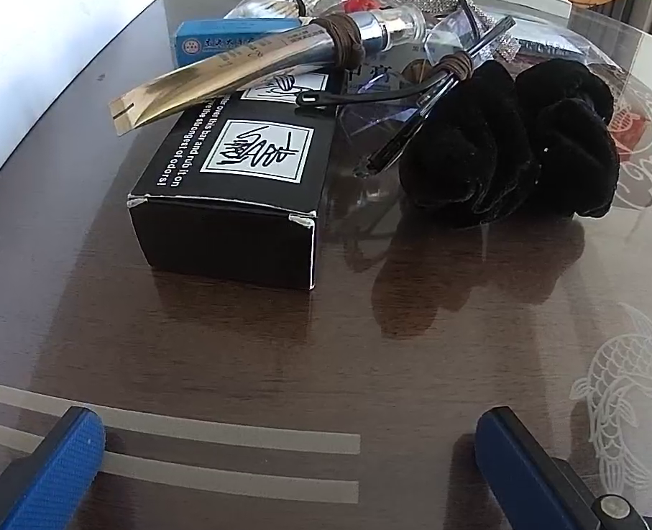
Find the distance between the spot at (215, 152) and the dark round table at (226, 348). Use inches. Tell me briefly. 2.4 inches or so.
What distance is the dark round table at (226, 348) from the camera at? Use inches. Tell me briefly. It's 5.1 inches away.
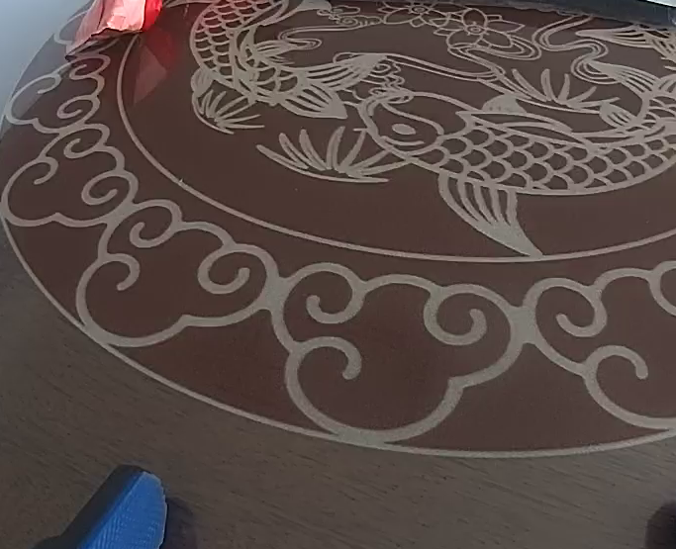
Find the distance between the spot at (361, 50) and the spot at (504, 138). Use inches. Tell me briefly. 2.8 inches or so.
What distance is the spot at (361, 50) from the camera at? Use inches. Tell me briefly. It's 8.5 inches away.
